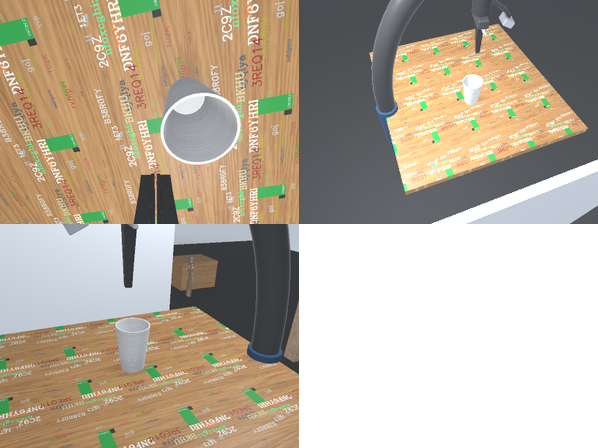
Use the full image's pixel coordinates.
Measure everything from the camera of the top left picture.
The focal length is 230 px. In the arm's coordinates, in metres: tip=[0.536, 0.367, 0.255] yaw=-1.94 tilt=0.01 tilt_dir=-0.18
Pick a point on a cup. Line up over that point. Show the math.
Cup: at (198, 123)
Spot straight below the gripper: (155, 84)
Gap right in the image ≈ 0.058 m
Gap up in the image ≈ -0.045 m
Image right, in the arm's axes = (cos(yaw), sin(yaw)) = (cos(-1.94), sin(-1.94)) = (-0.361, -0.933)
Image up, in the arm's axes = (-sin(yaw), cos(yaw)) = (0.933, -0.361)
Move = gap right × image right + gap up × image up = 0.058 × (-0.361, -0.933) + (-0.045) × (0.933, -0.361) = (-0.063, -0.038) m
New position = tip + move = (0.536, 0.367) + (-0.063, -0.038) = (0.473, 0.329) m
Length of the move = √((-0.063)² + (-0.038)²) = 0.074 m
Lined up already (within 0.02 m)? 0.074 ≥ 0.02, so no
